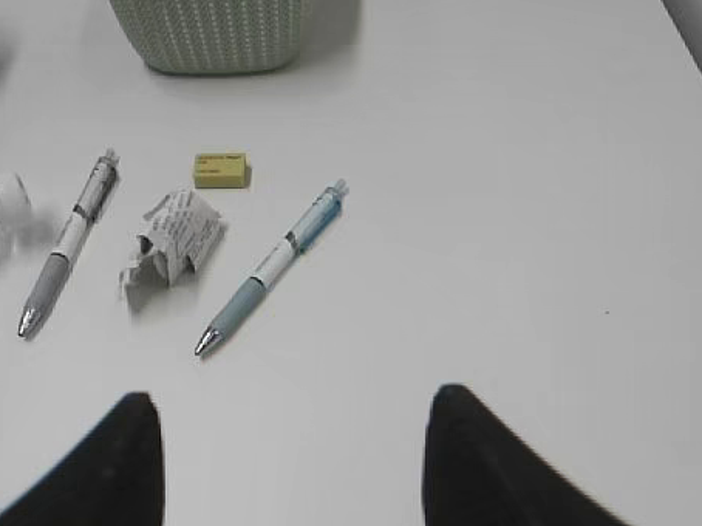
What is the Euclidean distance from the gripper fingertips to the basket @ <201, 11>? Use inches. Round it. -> Roughly 17 inches.
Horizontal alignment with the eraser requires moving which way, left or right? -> Left.
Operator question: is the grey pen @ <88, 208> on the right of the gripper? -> No.
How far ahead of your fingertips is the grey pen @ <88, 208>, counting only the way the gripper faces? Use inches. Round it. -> Roughly 13 inches.
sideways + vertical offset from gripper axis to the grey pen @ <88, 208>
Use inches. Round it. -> Left: 5 inches, down: 3 inches.
